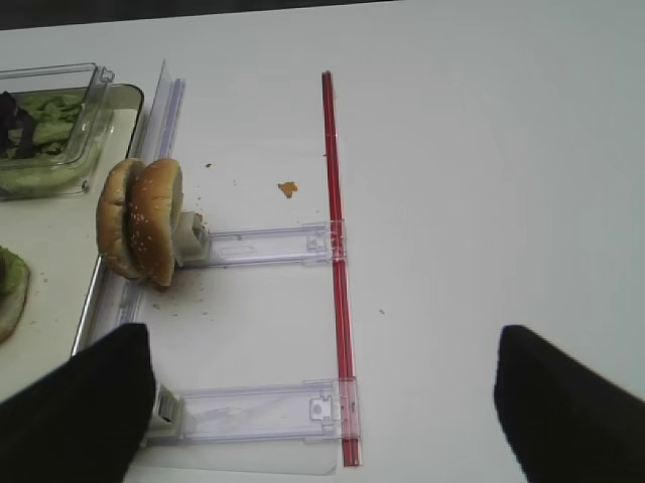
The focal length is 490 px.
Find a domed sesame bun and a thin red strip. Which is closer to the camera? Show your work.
Domed sesame bun: at (157, 196), depth ≈ 32.2 cm
Thin red strip: at (344, 337), depth ≈ 35.7 cm
Comparison: 32.2 < 35.7
Closer to the camera: domed sesame bun
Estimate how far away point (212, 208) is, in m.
0.437
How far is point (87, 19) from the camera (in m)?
0.706
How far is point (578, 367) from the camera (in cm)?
9.5
